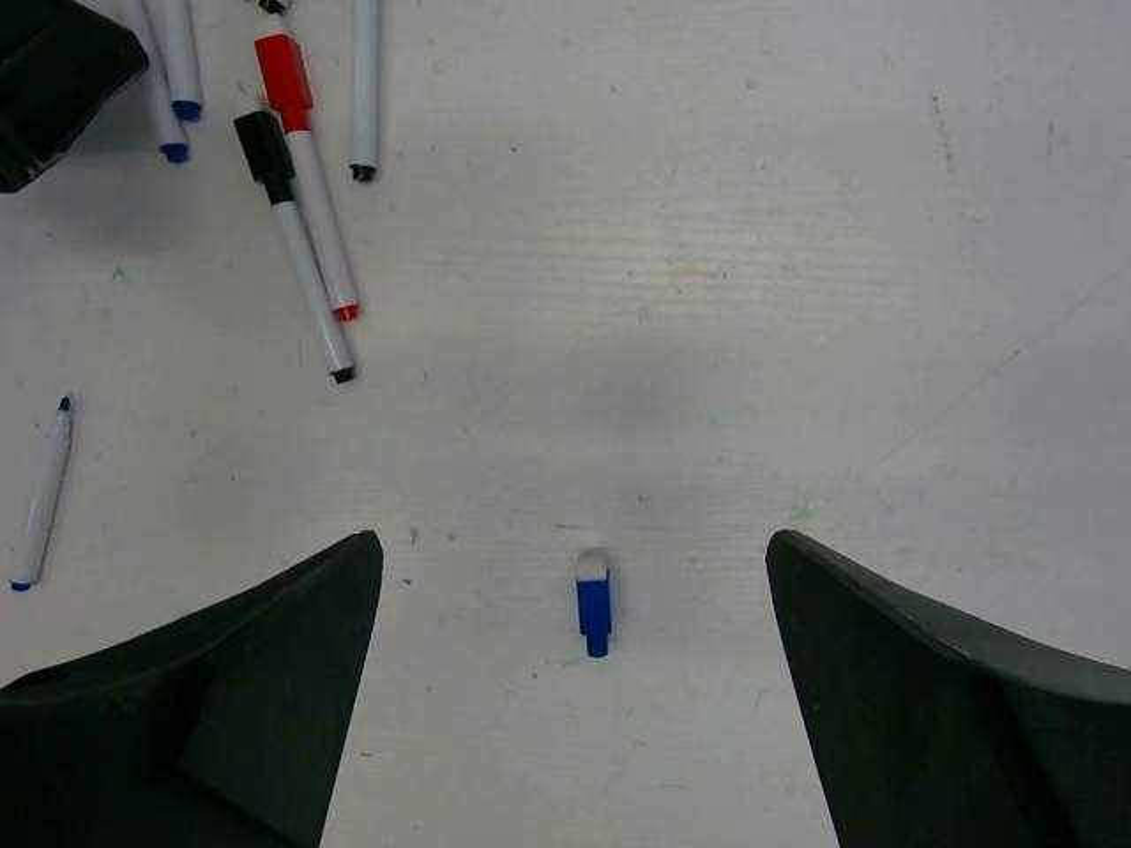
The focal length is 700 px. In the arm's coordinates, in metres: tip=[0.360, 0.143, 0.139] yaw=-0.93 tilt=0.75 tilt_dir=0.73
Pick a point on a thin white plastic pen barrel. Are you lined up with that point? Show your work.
Thin white plastic pen barrel: pixel (41, 516)
Where the gripper would land if lowered vertically: (603, 438)
Error right in the image: about -0.239 m
Error up in the image: about -0.035 m
Image right, in the arm's axes = (cos(yaw), sin(yaw)) = (cos(-0.93), sin(-0.93)) = (0.598, -0.802)
Image up, in the arm's axes = (-sin(yaw), cos(yaw)) = (0.802, 0.598)
Move = error right * image right + error up * image up = -0.239 * (0.598, -0.802) + (-0.035) * (0.802, 0.598) = (-0.171, 0.171) m
Target = tip + move = (0.360, 0.143) + (-0.171, 0.171) = (0.189, 0.314) m
Distance to move = sqrt((-0.171)^2 + 0.171^2) = 0.242 m
Lined up (within 0.02 m)? 0.242 >= 0.02, so no
